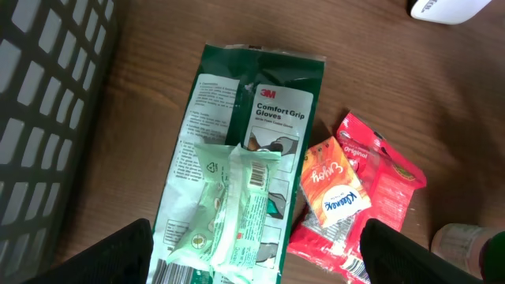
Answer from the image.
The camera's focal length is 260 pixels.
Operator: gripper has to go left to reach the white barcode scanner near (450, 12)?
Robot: no
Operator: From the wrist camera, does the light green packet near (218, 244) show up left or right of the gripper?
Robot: left
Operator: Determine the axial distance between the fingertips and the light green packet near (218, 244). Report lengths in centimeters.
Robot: 8.5 centimeters
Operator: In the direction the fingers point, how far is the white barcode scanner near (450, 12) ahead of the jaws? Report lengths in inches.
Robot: 12.0 inches
